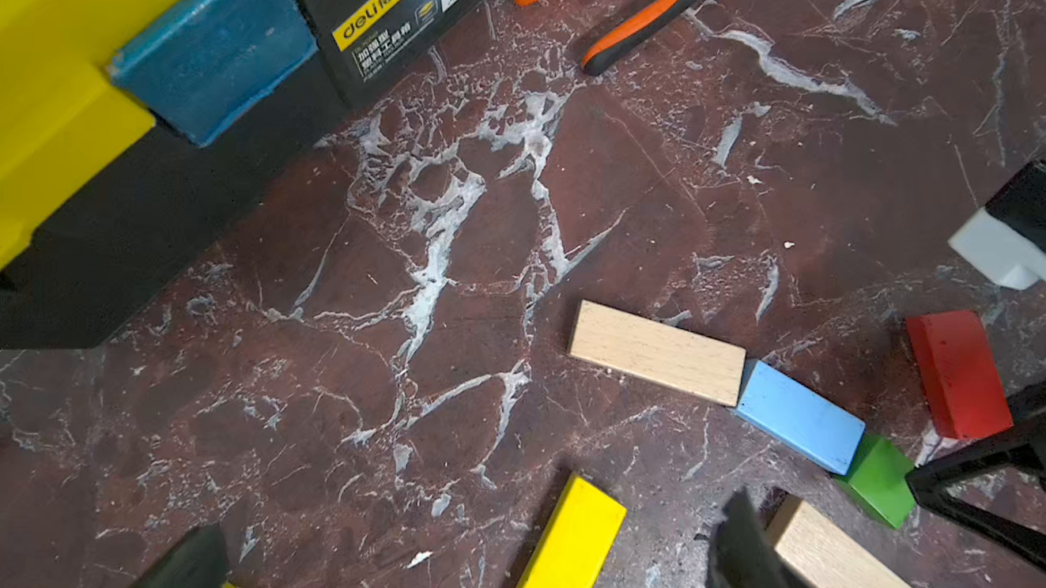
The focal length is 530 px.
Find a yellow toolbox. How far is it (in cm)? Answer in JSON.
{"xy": [2, 100], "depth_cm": 16.1}
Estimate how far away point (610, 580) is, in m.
0.28
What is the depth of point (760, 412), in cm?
27.8
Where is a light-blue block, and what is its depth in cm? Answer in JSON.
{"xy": [783, 407], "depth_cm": 27.8}
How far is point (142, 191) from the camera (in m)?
0.22
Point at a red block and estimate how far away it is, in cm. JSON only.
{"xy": [962, 383], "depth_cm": 27.4}
